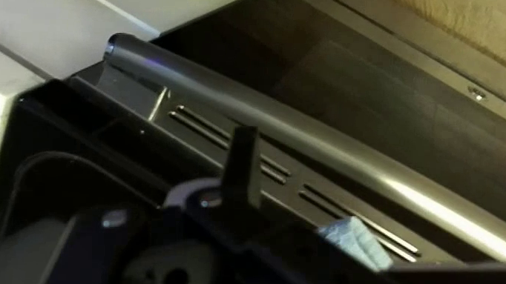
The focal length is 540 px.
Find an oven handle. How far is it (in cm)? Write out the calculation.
Location: (136, 56)
Edge pixels: (335, 170), (351, 138)
Size in pixels = √((351 − 335)² + (170 − 138)²) = 36 px
Real size ≈ 2.7 cm
Distance = focal length × real size ÷ size in pixels = 540 × 2.7 ÷ 36 = 40.5 cm
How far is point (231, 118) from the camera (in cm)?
42.3
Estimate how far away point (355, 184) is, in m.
0.474
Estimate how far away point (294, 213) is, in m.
0.410
